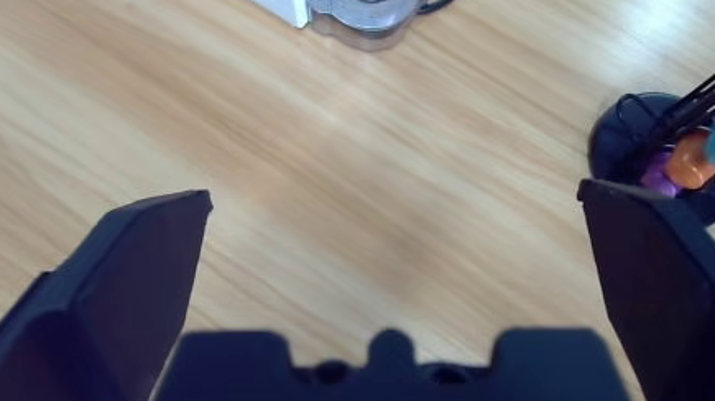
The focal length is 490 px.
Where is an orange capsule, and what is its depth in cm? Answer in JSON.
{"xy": [687, 166], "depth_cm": 29.2}
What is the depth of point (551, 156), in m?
0.36
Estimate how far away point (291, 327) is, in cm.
31.6
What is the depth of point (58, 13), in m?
0.36
